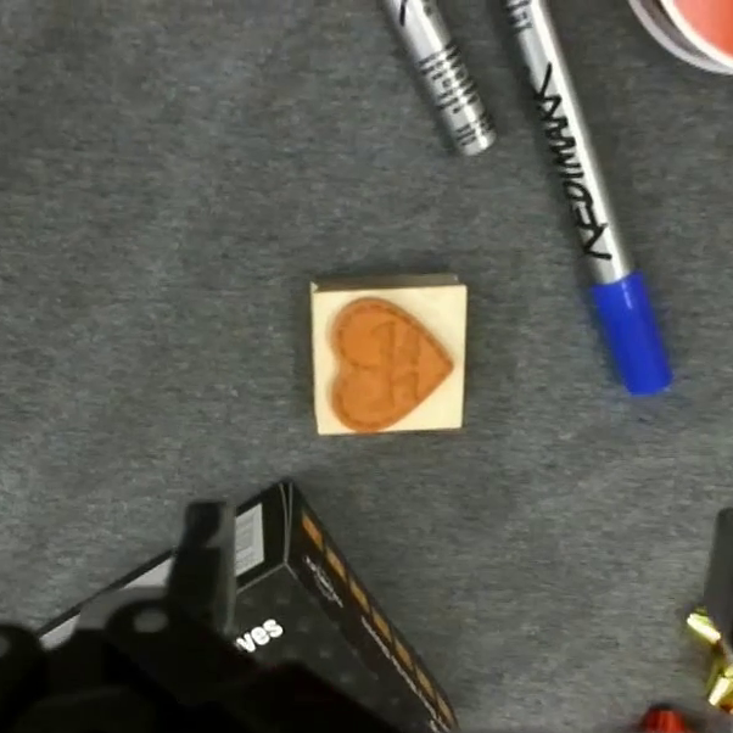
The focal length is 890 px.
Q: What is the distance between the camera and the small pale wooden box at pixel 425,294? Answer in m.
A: 0.300 m
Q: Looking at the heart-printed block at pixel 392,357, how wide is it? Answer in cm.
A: 4.2 cm
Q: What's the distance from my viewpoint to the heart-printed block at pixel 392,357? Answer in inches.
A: 12.0 in
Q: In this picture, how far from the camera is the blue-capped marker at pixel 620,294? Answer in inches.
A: 12.0 in
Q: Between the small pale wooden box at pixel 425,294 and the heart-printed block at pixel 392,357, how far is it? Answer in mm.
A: 24 mm
